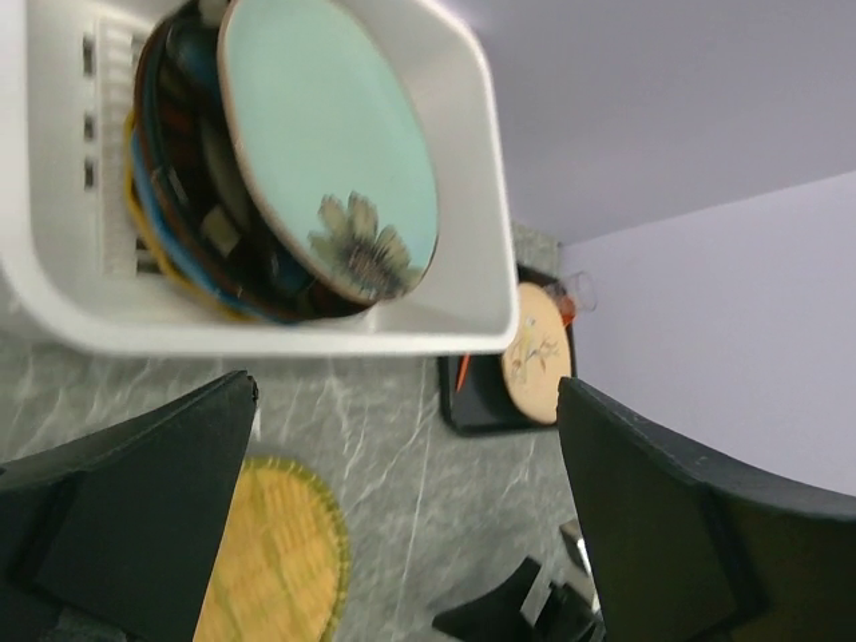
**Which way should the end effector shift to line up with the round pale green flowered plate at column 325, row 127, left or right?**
left

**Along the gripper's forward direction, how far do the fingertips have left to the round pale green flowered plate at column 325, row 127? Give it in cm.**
roughly 21.0 cm

